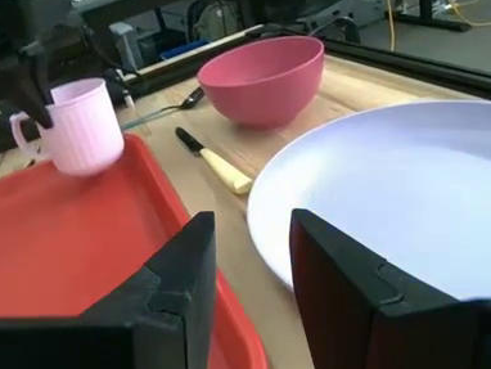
Query: Are you pointing at the bowl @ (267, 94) closely enough that the miss is under 4 centimeters?
Result: no
Query: is the mug more right than the gripper fingers
Result: no
Query: What distance along the pointing axis separates the jaws from the bowl in centimeters?
Result: 33.7 centimeters along the approach axis.
Query: Is the plate @ (464, 185) found on the right side of the jaws from the camera's view?
Result: yes
Query: From where this photo was taken, how far away is the plate @ (464, 185) in centimeters?
Result: Maybe 32.8 centimeters.
